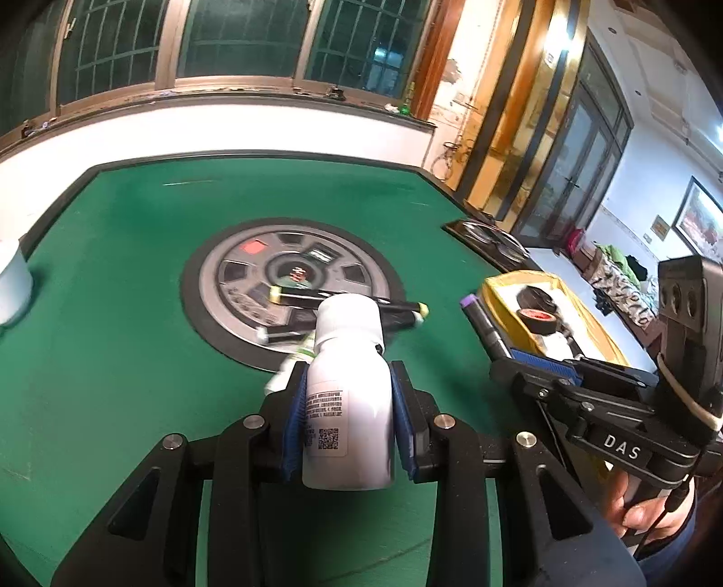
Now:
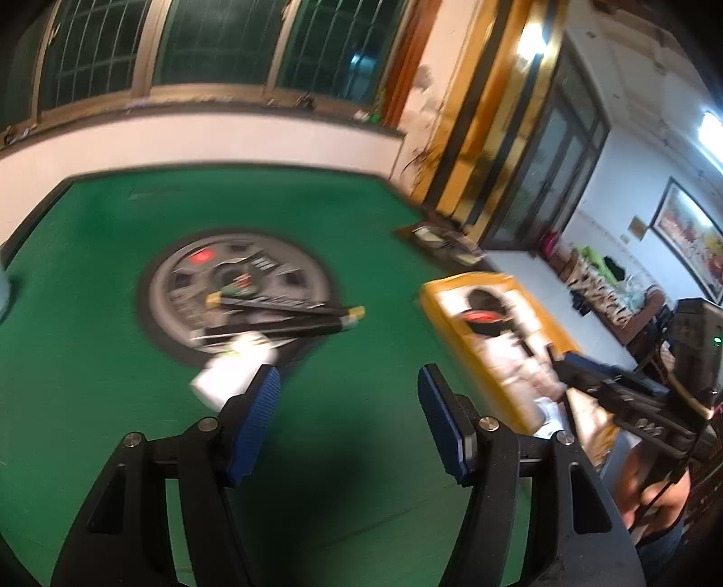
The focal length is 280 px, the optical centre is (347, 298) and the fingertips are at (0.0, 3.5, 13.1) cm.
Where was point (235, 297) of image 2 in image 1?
[296, 291]
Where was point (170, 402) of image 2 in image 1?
[229, 408]
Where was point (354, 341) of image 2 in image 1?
[418, 341]
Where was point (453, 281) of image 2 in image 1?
[505, 279]
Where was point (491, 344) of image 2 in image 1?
[546, 343]
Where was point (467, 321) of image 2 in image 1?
[522, 320]
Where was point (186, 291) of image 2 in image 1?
[240, 284]
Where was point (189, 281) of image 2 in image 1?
[241, 273]
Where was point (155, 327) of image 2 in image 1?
[209, 323]
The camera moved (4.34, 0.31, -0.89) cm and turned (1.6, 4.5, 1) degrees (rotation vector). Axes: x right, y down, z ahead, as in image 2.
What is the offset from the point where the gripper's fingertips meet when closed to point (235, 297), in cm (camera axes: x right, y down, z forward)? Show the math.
Same point in image 1: (296, 291)
Lens distortion: too large to triangulate
Estimated depth ≈ 25.0 cm
Right of the camera ≈ -10.6 cm
Down from the camera ≈ -0.1 cm
From the fingertips = (right, down, depth) - fingertips = (-10.6, -0.1, 25.0) - (0.0, 3.5, 13.1) = (-10.6, -3.6, 11.9) cm
Between the fingers? no
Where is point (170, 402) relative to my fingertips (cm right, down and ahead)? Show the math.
Same point in image 1: (229, 408)
Lens distortion: too large to triangulate
Estimated depth ≈ 16.9 cm
Right of the camera ≈ -13.3 cm
Down from the camera ≈ 7.9 cm
From the fingertips = (right, down, depth) - fingertips = (-13.3, 7.9, 16.9) - (0.0, 3.5, 13.1) = (-13.3, 4.4, 3.8) cm
Between the fingers? no
